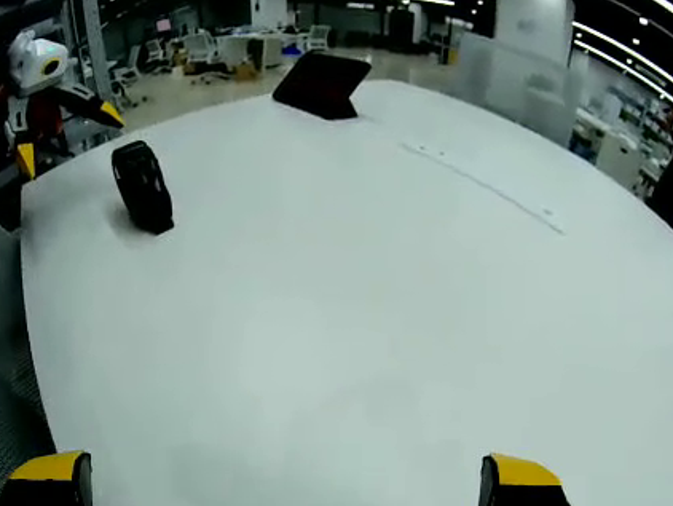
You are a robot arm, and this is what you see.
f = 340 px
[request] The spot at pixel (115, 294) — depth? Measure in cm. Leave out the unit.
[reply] 24.7
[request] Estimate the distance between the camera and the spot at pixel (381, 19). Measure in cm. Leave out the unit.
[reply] 472.2
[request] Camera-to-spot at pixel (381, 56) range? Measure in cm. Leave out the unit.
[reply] 472.5
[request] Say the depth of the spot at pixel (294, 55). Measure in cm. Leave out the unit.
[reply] 422.5
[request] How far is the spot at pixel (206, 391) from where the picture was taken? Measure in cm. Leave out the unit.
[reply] 19.5
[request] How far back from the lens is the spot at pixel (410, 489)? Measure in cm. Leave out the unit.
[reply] 16.1
